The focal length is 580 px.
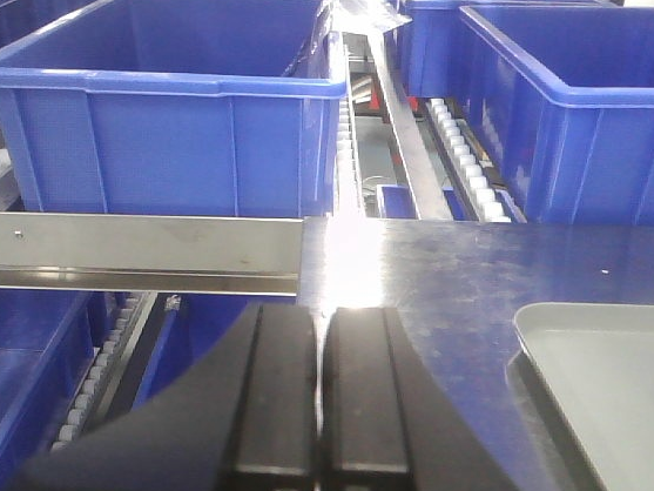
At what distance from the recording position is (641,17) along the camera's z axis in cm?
91.6

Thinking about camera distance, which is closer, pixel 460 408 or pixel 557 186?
pixel 460 408

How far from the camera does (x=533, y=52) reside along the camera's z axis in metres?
0.937

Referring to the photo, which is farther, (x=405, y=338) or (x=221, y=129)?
(x=221, y=129)

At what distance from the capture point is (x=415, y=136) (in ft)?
2.650

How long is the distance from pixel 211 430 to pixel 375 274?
0.406 metres

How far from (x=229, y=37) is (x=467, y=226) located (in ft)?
1.850

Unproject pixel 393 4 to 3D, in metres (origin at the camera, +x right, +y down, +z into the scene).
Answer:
(0.137, -0.495, 1.171)

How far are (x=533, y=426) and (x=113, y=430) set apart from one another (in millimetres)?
300

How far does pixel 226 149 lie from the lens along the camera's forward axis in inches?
22.02

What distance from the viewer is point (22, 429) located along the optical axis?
87.6 cm

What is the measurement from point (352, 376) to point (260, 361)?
0.051 feet

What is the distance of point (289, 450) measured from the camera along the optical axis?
0.077 metres

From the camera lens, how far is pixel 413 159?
73.8 centimetres

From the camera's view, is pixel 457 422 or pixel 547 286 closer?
pixel 457 422

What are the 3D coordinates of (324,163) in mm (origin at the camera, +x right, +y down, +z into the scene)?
(-2, -83, 584)

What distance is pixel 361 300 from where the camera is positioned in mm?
441

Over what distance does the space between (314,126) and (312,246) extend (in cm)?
12.0

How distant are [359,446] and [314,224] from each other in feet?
1.589

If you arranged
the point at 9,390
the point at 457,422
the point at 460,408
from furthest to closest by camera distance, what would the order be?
1. the point at 9,390
2. the point at 460,408
3. the point at 457,422

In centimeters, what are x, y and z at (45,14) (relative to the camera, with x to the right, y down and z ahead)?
(-45.1, -37.0, 90.2)

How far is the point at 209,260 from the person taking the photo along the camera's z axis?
61.6cm

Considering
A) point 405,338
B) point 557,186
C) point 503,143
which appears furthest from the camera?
point 503,143
